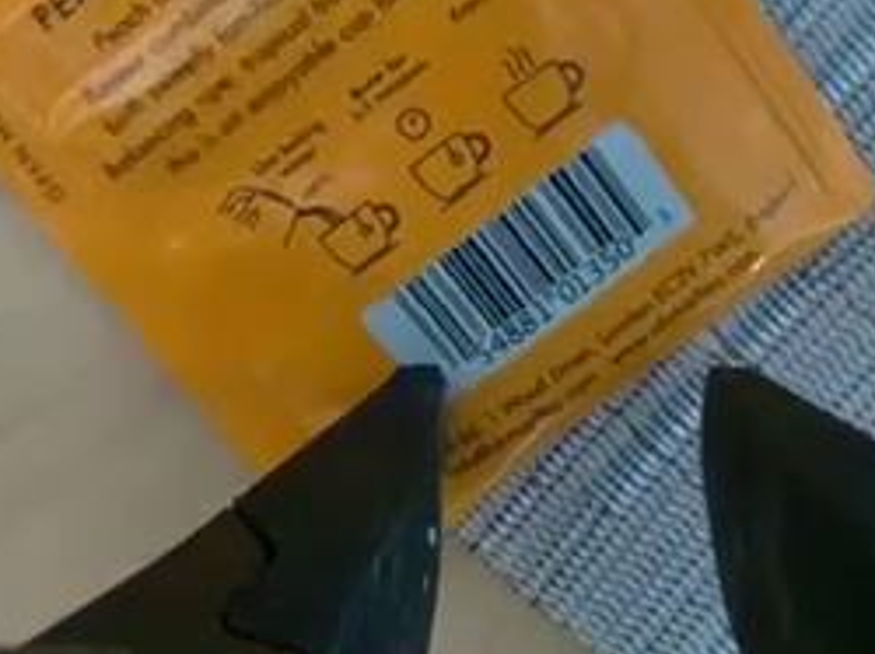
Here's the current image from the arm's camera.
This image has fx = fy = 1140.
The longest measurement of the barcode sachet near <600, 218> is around 3.1 centimetres.
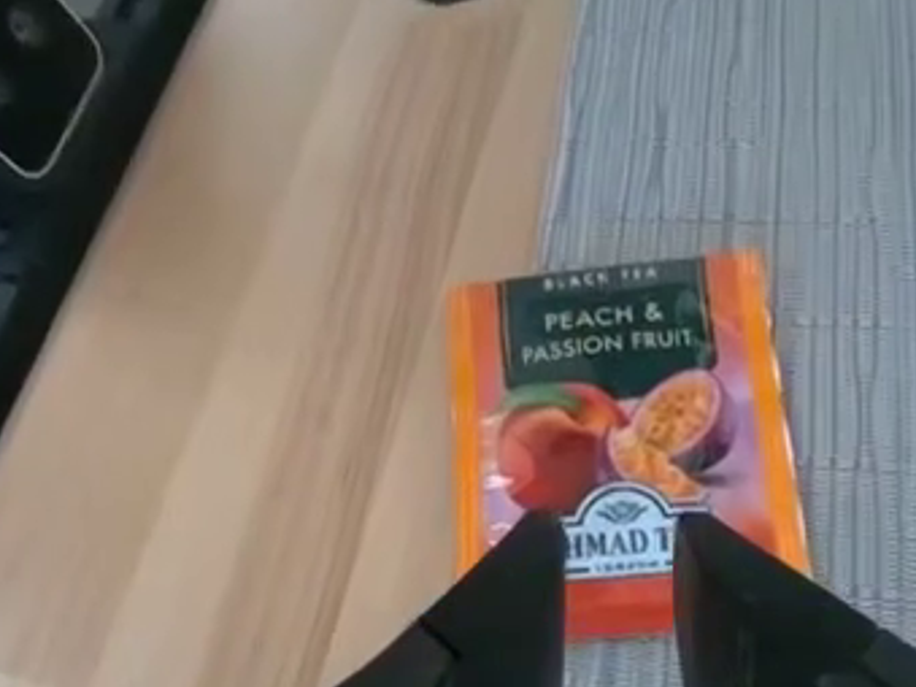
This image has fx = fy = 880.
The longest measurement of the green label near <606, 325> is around 4.3 centimetres.
